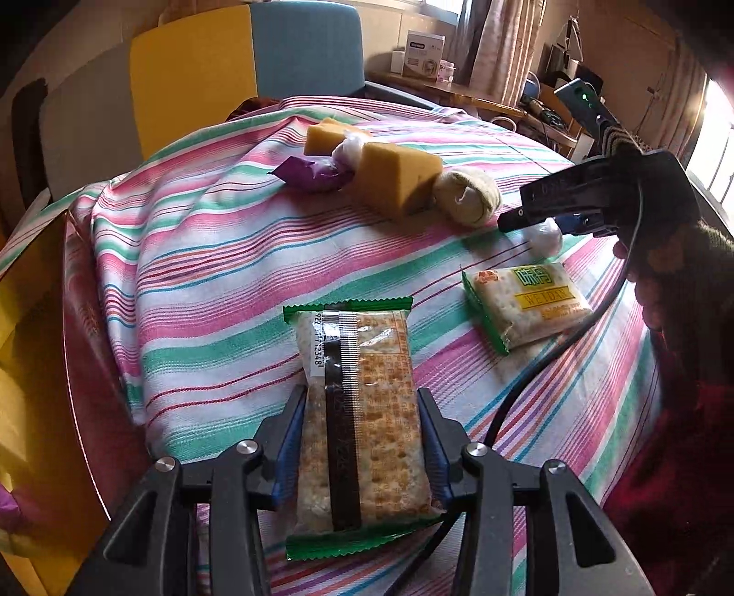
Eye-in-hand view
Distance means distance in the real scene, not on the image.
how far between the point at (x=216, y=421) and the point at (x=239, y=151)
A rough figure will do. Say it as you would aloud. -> twelve inches
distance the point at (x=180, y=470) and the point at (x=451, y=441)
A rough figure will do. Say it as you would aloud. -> three inches
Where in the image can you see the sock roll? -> (x=468, y=195)
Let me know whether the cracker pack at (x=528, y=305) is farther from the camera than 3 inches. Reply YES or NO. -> YES
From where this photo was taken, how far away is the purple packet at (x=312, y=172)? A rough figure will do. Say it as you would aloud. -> eight inches
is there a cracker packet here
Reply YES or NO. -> YES
